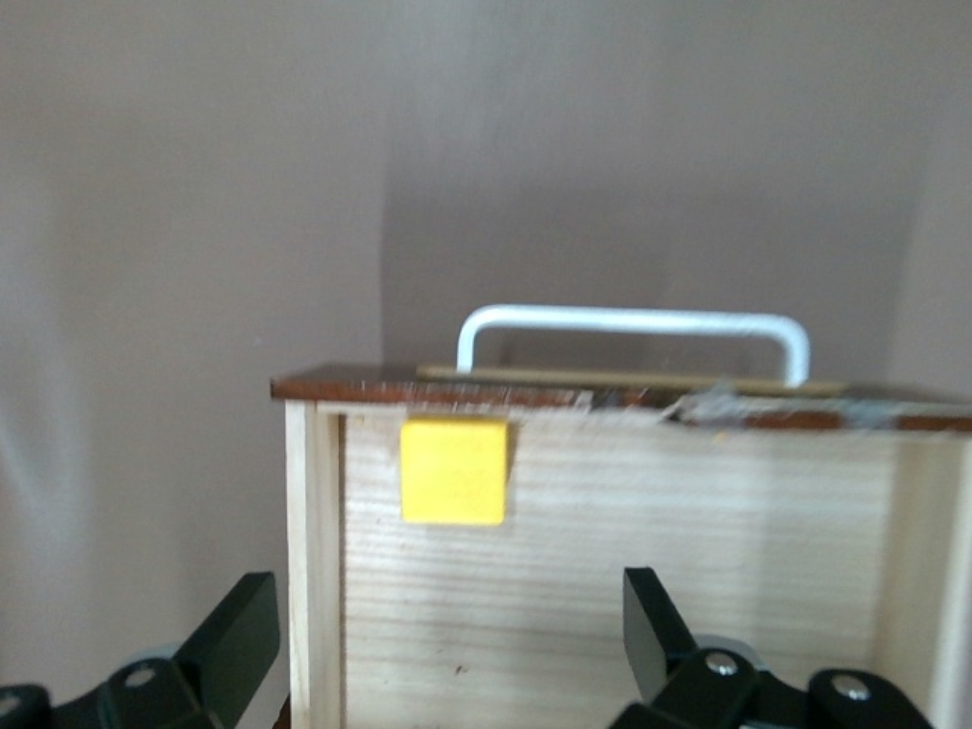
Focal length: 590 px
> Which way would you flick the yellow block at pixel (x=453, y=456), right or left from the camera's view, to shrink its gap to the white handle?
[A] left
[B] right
B
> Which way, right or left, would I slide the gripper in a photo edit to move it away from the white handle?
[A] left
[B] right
A
